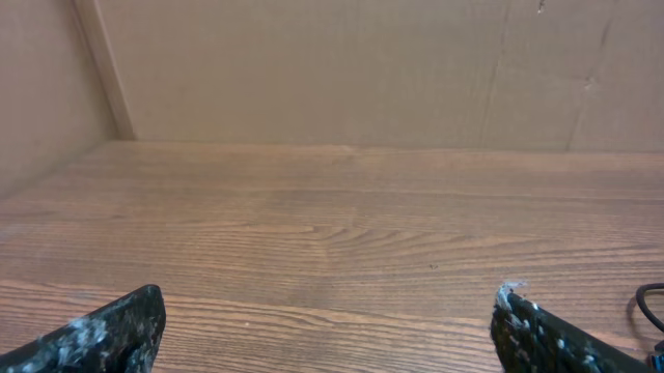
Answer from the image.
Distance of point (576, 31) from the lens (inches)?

19.3 inches

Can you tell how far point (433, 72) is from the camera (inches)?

21.5 inches

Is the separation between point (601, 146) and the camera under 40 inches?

Yep

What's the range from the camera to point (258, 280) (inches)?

13.3 inches

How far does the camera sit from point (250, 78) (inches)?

23.4 inches

